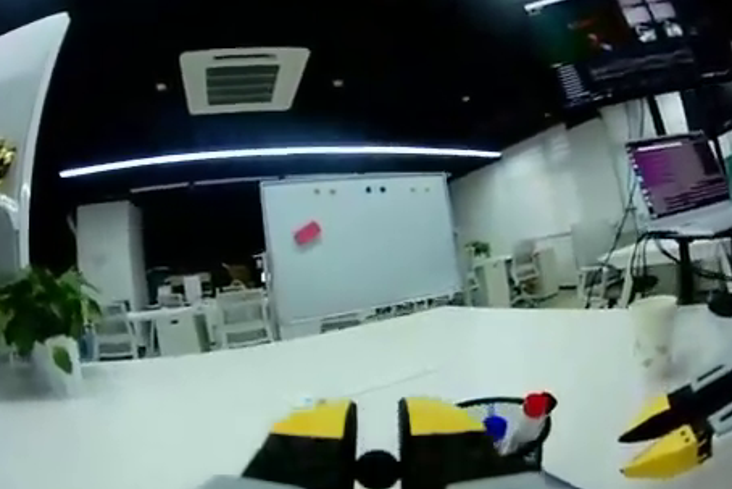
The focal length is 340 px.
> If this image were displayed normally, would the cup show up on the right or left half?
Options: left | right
right
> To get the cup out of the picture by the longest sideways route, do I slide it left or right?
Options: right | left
left
